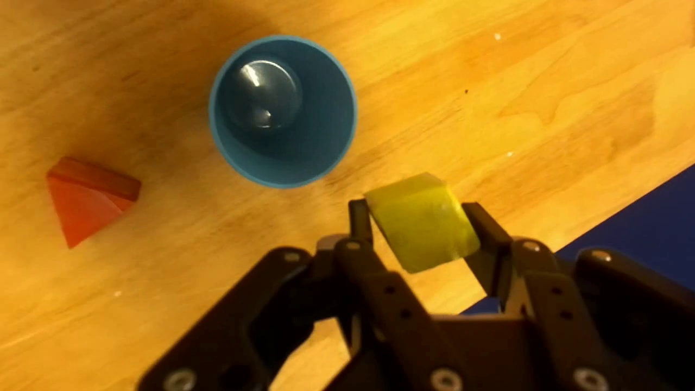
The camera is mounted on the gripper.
* **the red wedge-like block @ 90,201 observed depth (mm):** 225
* **range to the yellow block @ 426,225 (mm):** 150
* **range to the cup @ 329,114 (mm):** 238
* **farther from viewpoint the point at 452,290 vs the point at 326,186:** point at 452,290
* **depth at the point at 109,332 (mm):** 283
* **Distance (the cup @ 329,114, the yellow block @ 426,225) (mm):** 115
* **depth to the point at 294,250 (mm):** 119
